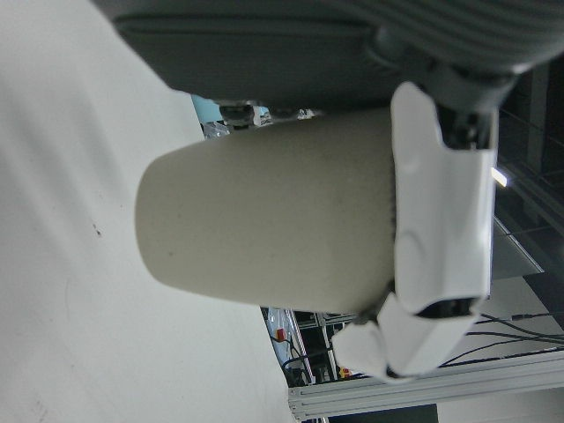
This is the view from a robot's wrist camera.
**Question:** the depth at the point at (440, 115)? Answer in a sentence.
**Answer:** The depth of the point at (440, 115) is 2.9 inches.

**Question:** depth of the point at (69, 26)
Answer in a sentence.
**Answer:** The distance between the lens and the point at (69, 26) is 11.7 inches.

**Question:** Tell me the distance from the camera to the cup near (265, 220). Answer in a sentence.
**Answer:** Seen from the camera, the cup near (265, 220) lies at a depth of 4.4 inches.

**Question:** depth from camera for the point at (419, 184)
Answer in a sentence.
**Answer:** The scene depth at the point at (419, 184) is 3.1 inches.

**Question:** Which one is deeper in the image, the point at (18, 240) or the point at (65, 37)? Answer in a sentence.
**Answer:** Depth comparison of the point at (65, 37) and the point at (18, 240): the farther is the point at (65, 37).

